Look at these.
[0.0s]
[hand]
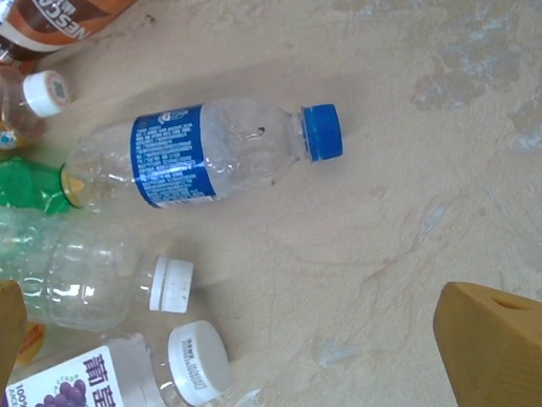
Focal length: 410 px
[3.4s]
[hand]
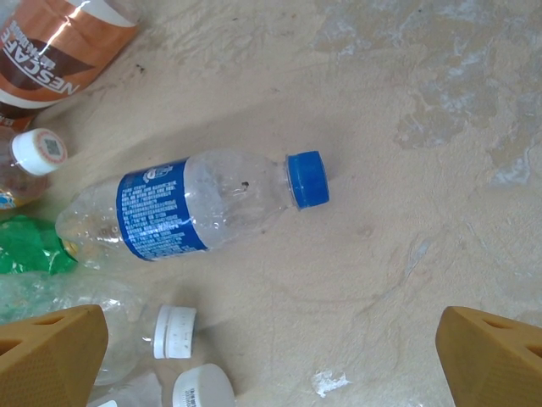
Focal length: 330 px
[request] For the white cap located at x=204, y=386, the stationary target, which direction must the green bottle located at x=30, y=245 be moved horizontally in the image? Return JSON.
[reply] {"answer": "right"}
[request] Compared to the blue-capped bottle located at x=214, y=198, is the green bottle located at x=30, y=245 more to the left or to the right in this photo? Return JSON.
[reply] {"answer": "left"}
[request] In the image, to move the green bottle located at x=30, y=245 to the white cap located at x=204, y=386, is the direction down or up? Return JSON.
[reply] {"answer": "down"}
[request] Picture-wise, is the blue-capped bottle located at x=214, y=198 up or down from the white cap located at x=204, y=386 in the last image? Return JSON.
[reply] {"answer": "up"}
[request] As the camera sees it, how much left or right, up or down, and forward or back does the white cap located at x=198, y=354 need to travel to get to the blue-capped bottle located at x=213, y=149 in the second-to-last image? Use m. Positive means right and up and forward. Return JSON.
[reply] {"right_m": 0.008, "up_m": 0.105, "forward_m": 0.005}
